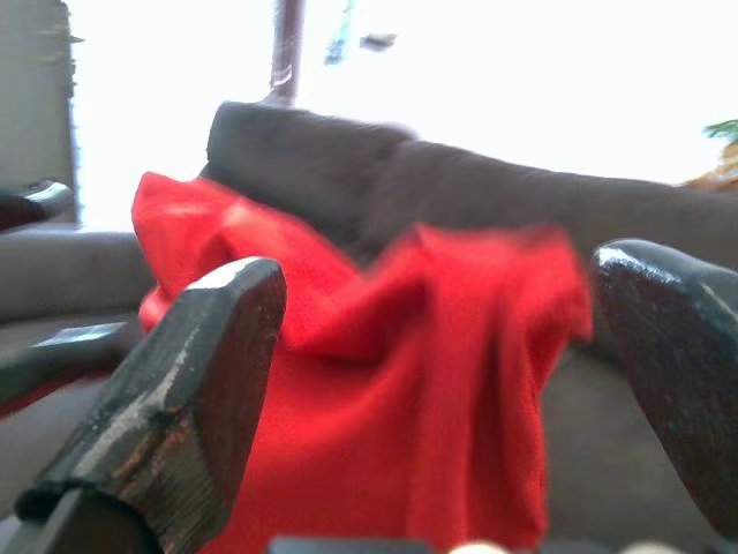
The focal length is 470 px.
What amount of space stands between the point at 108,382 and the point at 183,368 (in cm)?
1.1

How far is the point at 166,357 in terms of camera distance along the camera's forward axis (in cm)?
6.2

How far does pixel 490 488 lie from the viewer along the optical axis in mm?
99

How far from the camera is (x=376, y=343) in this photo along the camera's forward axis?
0.400ft

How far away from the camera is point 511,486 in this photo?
0.099m

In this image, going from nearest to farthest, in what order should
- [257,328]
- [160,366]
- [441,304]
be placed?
[160,366] < [257,328] < [441,304]

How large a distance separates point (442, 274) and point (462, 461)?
4.1 cm

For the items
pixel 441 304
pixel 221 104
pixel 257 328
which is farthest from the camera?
pixel 221 104

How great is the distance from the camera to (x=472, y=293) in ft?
0.337

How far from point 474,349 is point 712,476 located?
0.044m

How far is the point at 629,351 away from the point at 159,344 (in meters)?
0.083

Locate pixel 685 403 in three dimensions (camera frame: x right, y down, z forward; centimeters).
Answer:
(5.1, 2.2, 7.4)

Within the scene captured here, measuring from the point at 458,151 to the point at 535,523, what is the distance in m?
0.658

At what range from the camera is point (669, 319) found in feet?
0.251

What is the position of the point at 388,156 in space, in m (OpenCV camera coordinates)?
(0.031, -0.176, 0.747)

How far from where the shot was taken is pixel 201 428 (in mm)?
61

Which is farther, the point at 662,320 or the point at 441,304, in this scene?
the point at 441,304

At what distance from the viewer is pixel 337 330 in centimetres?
12.2

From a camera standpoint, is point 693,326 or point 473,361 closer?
point 693,326

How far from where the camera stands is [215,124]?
3.206 ft

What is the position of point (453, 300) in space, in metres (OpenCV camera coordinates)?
(0.019, 0.008, 0.103)

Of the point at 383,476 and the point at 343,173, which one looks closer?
the point at 383,476

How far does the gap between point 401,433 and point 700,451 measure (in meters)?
0.059
